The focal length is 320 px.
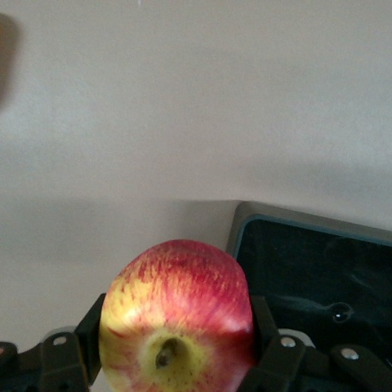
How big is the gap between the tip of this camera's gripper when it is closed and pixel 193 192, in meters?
0.209

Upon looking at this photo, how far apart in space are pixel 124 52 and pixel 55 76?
0.078 meters

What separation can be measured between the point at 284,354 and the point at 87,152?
30.6 cm

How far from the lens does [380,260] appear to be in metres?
0.375

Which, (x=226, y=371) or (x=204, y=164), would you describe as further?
(x=204, y=164)

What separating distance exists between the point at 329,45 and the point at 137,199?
0.887ft

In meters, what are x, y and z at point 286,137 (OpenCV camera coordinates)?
(0.102, -0.066, 0.353)

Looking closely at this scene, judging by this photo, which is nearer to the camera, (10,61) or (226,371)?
(226,371)

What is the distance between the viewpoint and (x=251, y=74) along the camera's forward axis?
342 mm

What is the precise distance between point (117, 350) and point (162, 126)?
10.54 inches

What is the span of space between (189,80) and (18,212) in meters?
0.242

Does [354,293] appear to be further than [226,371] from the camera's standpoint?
Yes

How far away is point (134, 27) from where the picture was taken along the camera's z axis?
33.2cm

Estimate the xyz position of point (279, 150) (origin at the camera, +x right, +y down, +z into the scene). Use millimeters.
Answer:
(94, -51, 355)

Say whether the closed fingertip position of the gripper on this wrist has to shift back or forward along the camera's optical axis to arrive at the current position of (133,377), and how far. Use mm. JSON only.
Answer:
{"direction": "back", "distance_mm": 46}

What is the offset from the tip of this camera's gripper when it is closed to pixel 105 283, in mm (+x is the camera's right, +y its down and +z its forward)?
(-101, 40, 213)

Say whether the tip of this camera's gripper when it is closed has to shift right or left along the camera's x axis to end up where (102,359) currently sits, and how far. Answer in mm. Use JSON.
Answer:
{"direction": "left", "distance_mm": 29}

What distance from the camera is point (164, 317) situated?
11.5cm

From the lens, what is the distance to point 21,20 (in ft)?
1.079

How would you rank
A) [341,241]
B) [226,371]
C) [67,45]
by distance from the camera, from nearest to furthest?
1. [226,371]
2. [67,45]
3. [341,241]

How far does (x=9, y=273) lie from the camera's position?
0.372 m

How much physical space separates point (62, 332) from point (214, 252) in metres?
0.068

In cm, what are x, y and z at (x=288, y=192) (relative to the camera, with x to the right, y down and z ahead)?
(10.6, -0.4, 36.3)

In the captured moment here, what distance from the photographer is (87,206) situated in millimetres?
361

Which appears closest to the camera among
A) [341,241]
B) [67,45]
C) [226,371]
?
[226,371]

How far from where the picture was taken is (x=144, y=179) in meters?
0.358

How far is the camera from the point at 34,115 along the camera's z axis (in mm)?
344
